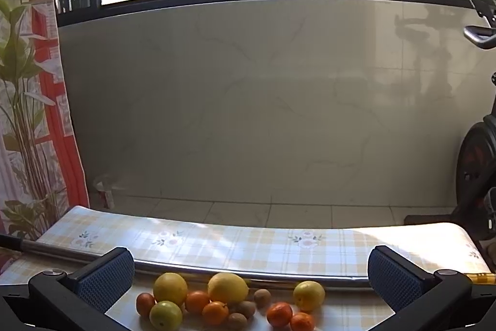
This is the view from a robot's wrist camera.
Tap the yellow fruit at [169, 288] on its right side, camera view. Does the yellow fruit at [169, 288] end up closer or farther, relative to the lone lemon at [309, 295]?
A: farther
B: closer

A

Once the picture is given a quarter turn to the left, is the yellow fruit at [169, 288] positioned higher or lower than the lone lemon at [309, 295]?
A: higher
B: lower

B

